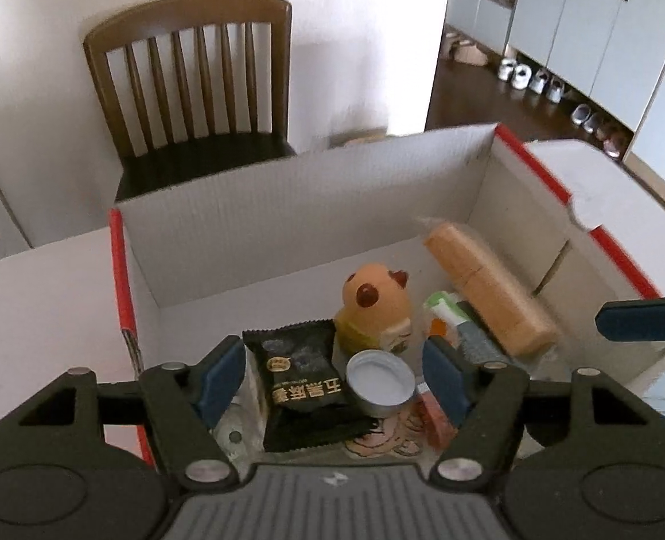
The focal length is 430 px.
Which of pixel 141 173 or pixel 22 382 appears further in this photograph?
pixel 141 173

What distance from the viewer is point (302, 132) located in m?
1.158

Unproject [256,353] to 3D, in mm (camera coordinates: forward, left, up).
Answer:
(240, 43, -48)

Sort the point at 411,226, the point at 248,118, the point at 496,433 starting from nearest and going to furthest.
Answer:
1. the point at 496,433
2. the point at 411,226
3. the point at 248,118

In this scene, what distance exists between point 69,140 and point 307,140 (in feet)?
2.149

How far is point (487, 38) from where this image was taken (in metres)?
2.279

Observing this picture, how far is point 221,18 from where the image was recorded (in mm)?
771

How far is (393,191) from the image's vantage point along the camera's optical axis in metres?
0.301

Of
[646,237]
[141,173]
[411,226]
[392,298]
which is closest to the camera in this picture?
[392,298]

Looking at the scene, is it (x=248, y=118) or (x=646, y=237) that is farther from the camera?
(x=248, y=118)

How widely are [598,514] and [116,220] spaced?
240mm

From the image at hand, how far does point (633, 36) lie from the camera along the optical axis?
1.396m

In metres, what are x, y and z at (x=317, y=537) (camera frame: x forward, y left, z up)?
(0.047, 0.002, -0.034)

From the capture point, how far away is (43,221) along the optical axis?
0.968 meters

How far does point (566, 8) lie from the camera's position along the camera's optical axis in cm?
166.1

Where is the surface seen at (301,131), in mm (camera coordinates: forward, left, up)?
(1155, 87, 386)

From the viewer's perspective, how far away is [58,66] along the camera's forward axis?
71.2cm

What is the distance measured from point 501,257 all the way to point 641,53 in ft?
6.309

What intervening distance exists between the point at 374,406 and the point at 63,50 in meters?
0.927

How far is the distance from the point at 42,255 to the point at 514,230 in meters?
0.405

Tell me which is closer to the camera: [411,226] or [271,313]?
[271,313]

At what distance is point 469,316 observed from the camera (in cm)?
24.5

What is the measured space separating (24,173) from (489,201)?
104.6cm
